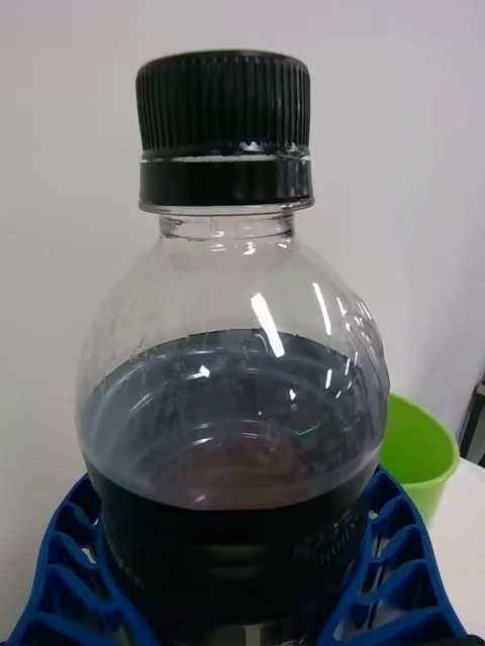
How far is pixel (95,27) from me, looking through this camera?
(A) 10 centimeters
(B) 20 centimeters
-> B
What's the distance to pixel (411,259) from the camera position?
(A) 57 centimeters
(B) 135 centimeters
(C) 88 centimeters
(D) 37 centimeters
-> A
Looking at this photo, what's the depth of pixel (121,131)?
(A) 7 centimeters
(B) 13 centimeters
(C) 4 centimeters
(D) 22 centimeters
-> D
Guess how far pixel (461,535) is from the lens.
(A) 26 centimeters
(B) 53 centimeters
-> B
camera to pixel (400,240) distance pls
(A) 52 centimeters
(B) 179 centimeters
(C) 97 centimeters
-> A
How far off is pixel (445,414) from whoever took this picture?
(A) 105 centimeters
(B) 150 centimeters
(C) 74 centimeters
(D) 213 centimeters
-> A
